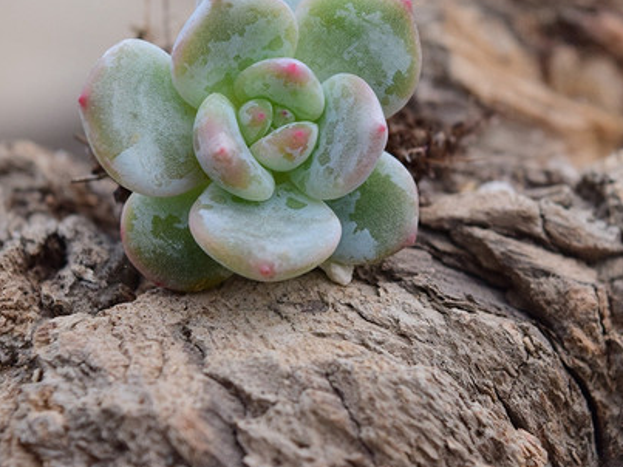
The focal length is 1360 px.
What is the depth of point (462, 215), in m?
0.18
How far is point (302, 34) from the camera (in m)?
0.16
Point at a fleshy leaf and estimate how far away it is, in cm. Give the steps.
Pixel: (139, 121)
Edges: (113, 47), (167, 195)
Size in the image = sqrt((167 - 113)^2 + (195 - 47)^2) = 158 px
Physical size ≈ 1.8 cm
Depth = focal length * physical size / size in the image = 1360 * 1.8 / 158 = 15.5 cm
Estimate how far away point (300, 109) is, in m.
0.16
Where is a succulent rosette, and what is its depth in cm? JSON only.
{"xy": [262, 129], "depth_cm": 15.6}
